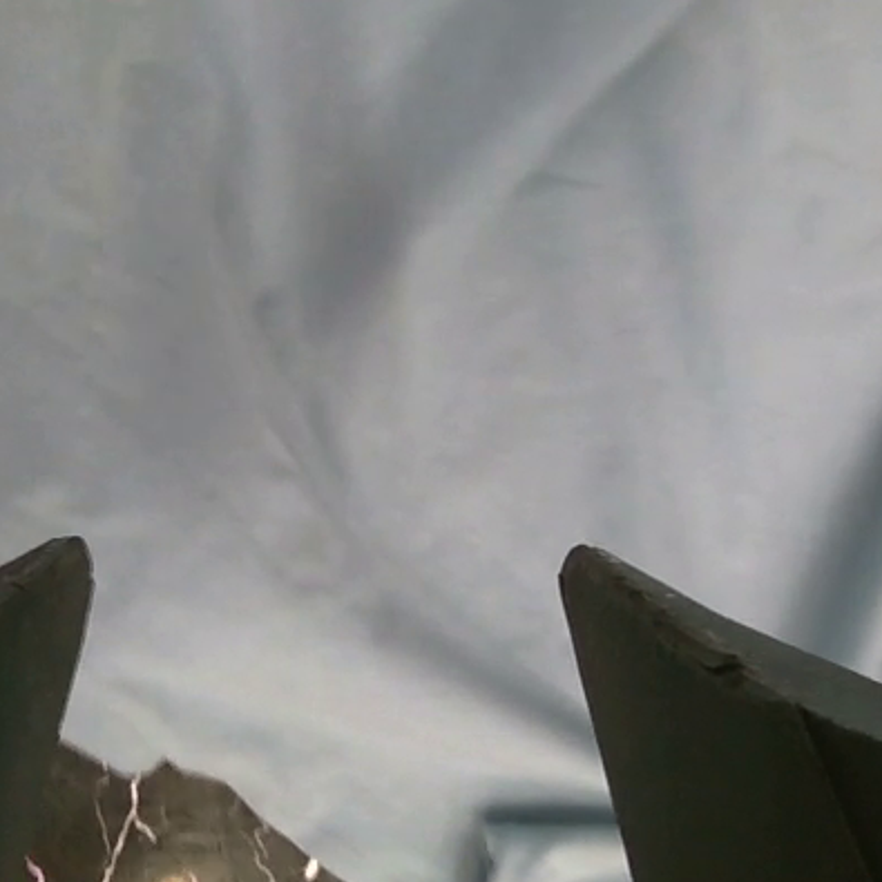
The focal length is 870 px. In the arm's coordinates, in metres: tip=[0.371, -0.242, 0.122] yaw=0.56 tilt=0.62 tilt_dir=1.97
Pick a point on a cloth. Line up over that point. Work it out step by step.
Cloth: at (331, 264)
Going straight down, the gripper lands at: (287, 427)
Error right in the picture: about 0.012 m
Error up in the picture: about 0.047 m
Picture right, in the arm's axes = (cos(yaw), sin(yaw)) = (cos(0.56), sin(0.56)) = (0.847, 0.531)
Picture up, in the arm's axes = (-sin(yaw), cos(yaw)) = (-0.531, 0.847)
Move = error right * picture right + error up * picture up = 0.012 * (0.847, 0.531) + 0.047 * (-0.531, 0.847) = (-0.015, 0.046) m
New position = tip + move = (0.371, -0.242) + (-0.015, 0.046) = (0.356, -0.196) m
Distance to move = sqrt((-0.015)^2 + 0.046^2) = 0.048 m
Lined up before the move (within 0.02 m)? 0.048 >= 0.02, so no
